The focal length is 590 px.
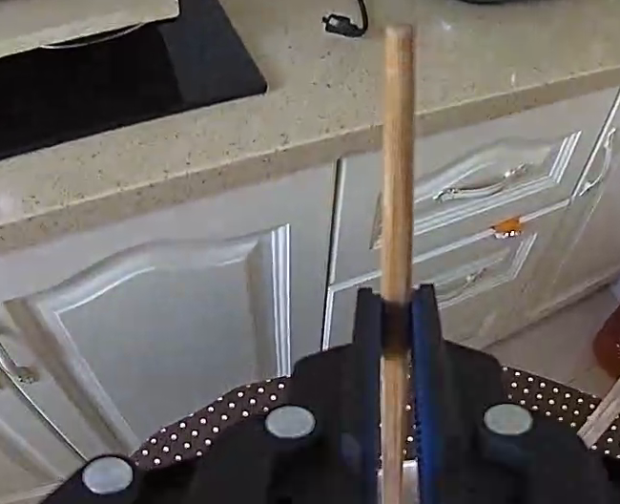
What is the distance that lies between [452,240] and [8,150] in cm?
54.5

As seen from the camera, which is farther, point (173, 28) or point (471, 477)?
point (173, 28)

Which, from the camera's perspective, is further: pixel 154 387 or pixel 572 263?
pixel 572 263

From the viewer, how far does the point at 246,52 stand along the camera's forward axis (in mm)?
561

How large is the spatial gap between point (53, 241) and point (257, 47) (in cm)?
28.2

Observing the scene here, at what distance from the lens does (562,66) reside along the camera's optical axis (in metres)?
0.589

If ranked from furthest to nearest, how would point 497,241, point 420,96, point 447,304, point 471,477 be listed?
point 447,304, point 497,241, point 420,96, point 471,477

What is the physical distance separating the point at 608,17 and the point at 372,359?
0.774 meters

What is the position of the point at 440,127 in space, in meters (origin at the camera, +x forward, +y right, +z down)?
(0.550, 0.126, -0.120)

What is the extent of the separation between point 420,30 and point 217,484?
624 mm

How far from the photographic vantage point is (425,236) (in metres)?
0.717

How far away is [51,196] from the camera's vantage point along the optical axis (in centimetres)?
44.6

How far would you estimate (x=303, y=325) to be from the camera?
2.513ft

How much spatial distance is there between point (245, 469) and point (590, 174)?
0.837 m

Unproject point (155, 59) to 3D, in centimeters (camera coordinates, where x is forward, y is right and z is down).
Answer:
(55.0, -15.8, -18.6)

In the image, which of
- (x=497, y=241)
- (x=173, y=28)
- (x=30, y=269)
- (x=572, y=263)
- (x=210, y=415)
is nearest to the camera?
(x=210, y=415)

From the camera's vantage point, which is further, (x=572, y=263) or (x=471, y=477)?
(x=572, y=263)

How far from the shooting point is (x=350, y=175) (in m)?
0.566

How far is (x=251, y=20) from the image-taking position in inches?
23.90

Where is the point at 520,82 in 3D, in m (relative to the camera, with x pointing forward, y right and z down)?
(0.565, 0.219, -0.174)

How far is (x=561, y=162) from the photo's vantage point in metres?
0.726

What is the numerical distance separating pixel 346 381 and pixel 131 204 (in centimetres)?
40.9

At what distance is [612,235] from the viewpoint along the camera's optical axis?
3.400ft
